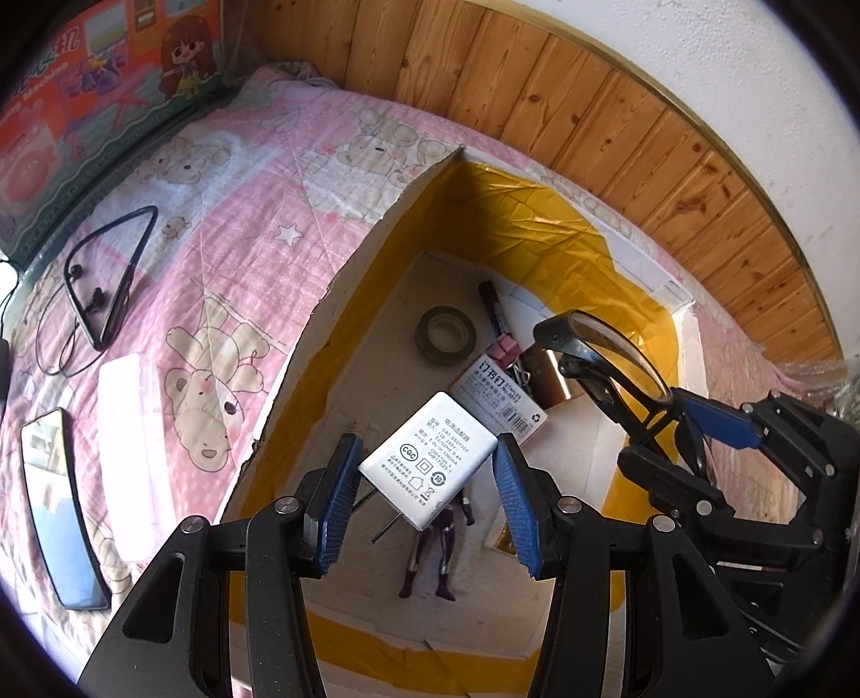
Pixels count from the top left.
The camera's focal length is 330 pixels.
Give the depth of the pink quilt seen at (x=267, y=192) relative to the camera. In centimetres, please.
Estimated at 28.2 centimetres.

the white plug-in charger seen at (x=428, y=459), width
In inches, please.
The white plug-in charger seen at (x=428, y=459): about 1.1 inches.

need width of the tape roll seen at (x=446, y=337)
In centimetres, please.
I'd estimate 4.7 centimetres.

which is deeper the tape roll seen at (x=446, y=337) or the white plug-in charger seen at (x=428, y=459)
The more distant is the tape roll.

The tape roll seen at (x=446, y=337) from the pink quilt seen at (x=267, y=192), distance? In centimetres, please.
Close to 23.5 centimetres.

